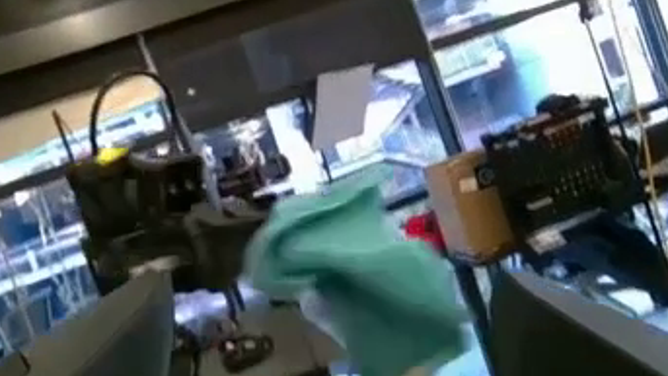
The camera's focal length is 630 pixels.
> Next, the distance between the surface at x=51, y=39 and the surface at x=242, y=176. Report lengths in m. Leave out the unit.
2.49
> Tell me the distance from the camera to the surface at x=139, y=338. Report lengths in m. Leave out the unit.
0.08
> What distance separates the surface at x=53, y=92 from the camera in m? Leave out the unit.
3.39
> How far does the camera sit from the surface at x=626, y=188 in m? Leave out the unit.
2.38
